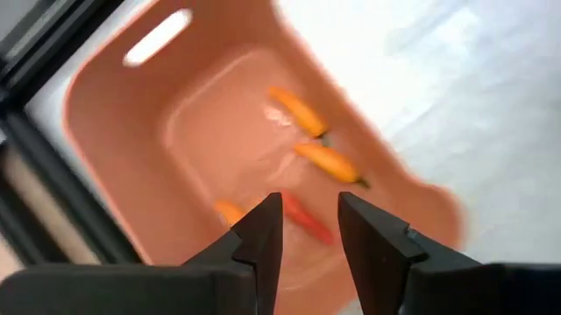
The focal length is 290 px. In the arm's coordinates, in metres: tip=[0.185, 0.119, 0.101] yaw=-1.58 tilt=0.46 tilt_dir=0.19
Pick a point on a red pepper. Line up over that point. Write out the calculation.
Red pepper: at (296, 213)
Where the gripper would land: (310, 200)
Error right in the picture ≈ -0.011 m
Error up in the picture ≈ -0.010 m
Picture right, in the arm's axes = (cos(yaw), sin(yaw)) = (cos(-1.58), sin(-1.58)) = (-0.009, -1.000)
Picture up, in the arm's axes = (-sin(yaw), cos(yaw)) = (1.000, -0.009)
Move = error right × picture right + error up × picture up = -0.011 × (-0.009, -1.000) + (-0.010) × (1.000, -0.009) = (-0.010, 0.011) m
Target = tip + move = (0.185, 0.119) + (-0.010, 0.011) = (0.175, 0.130) m
Distance to move = √((-0.010)² + 0.011²) = 0.015 m
Lined up before moving (within 0.02 m)? 0.015 < 0.02, so yes
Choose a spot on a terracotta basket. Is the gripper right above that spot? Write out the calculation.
Terracotta basket: at (181, 134)
Where the gripper would land: (310, 200)
Error right in the picture ≈ -0.104 m
Error up in the picture ≈ 0.053 m
Picture right, in the arm's axes = (cos(yaw), sin(yaw)) = (cos(-1.58), sin(-1.58)) = (-0.009, -1.000)
Picture up, in the arm's axes = (-sin(yaw), cos(yaw)) = (1.000, -0.009)
Move = error right × picture right + error up × picture up = -0.104 × (-0.009, -1.000) + 0.053 × (1.000, -0.009) = (0.054, 0.104) m
Target = tip + move = (0.185, 0.119) + (0.054, 0.104) = (0.239, 0.223) m
Distance to move = √(0.054² + 0.104²) = 0.117 m
Lined up (within 0.02 m)? 0.117 ≥ 0.02, so no
